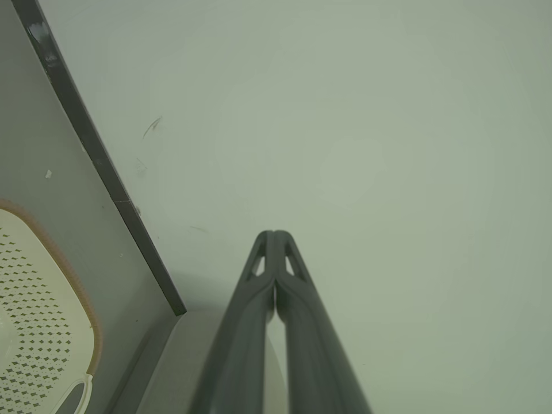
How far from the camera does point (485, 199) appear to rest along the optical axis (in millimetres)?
522

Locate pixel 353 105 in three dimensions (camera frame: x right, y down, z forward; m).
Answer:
(0.136, -0.175, 0.487)

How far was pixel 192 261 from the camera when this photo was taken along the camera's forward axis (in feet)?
2.52

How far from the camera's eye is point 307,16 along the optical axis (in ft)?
1.41

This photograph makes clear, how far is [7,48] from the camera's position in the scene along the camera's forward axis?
1.507ft

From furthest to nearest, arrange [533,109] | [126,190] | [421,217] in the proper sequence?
1. [126,190]
2. [421,217]
3. [533,109]

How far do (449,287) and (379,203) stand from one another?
30.2 cm

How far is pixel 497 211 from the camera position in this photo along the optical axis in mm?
530

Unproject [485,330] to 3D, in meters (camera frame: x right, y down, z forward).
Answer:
(0.573, 0.337, 0.717)

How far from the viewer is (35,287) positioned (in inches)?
15.41

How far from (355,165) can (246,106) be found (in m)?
0.23

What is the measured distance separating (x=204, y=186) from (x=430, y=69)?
474mm

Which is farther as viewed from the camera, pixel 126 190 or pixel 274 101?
pixel 126 190

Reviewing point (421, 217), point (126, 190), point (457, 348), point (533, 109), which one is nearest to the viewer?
point (533, 109)

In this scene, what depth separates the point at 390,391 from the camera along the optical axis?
38.45 inches

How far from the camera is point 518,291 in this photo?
626 millimetres

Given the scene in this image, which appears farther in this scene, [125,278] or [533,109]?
[125,278]

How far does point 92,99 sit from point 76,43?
97 mm

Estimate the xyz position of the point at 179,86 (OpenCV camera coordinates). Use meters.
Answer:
(-0.174, -0.219, 0.517)

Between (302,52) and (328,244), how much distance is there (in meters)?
0.40

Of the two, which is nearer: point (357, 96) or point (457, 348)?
point (357, 96)

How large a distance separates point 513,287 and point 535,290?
0.189 feet

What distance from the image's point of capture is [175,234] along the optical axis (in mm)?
723
